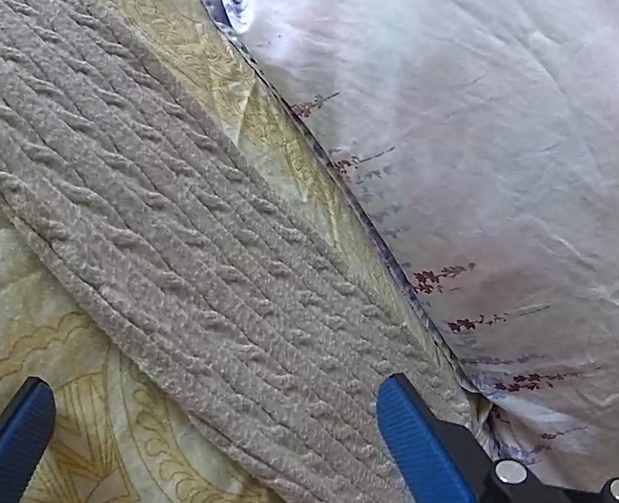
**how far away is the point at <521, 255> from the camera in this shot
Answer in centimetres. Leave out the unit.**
21.4

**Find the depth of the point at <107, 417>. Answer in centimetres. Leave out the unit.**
11.1

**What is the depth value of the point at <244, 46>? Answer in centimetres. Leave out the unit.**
24.2

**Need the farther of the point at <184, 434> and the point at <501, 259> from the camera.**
point at <501, 259>

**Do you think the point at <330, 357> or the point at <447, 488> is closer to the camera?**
point at <447, 488>

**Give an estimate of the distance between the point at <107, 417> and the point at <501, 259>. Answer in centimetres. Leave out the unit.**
19.6

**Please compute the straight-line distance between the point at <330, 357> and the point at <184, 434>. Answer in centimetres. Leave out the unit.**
8.1

